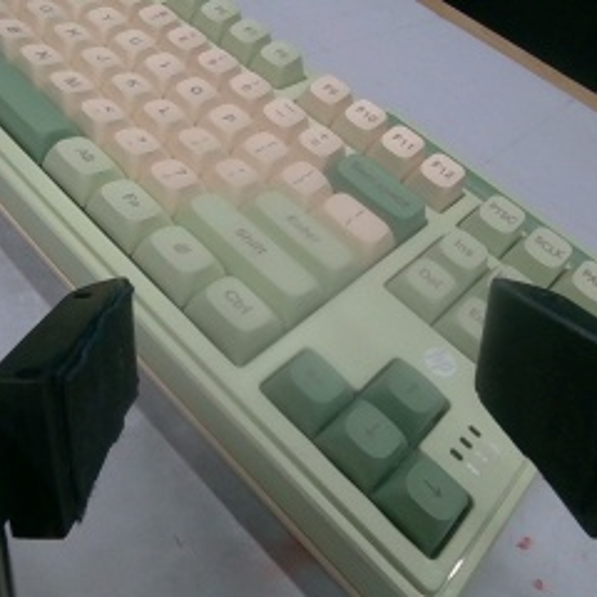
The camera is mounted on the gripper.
Horizontally in the camera view, the space between the Ctrl key at <227, 312> and the green spacebar lies on which side of the green spacebar, left or right?
=> right
Suppose a fan blew on the keyboard at <195, 167> from the side that faces away from the centre of the picture. Which way would it get pushed, right or left?
=> right
To start with the leftmost of the two items in the image, which should the arm pick up, the green spacebar or the Ctrl key at <227, 312>?
=> the green spacebar
Scrolling through this picture from its lower end, which of the green spacebar or the Ctrl key at <227, 312> do you come across first?
=> the Ctrl key
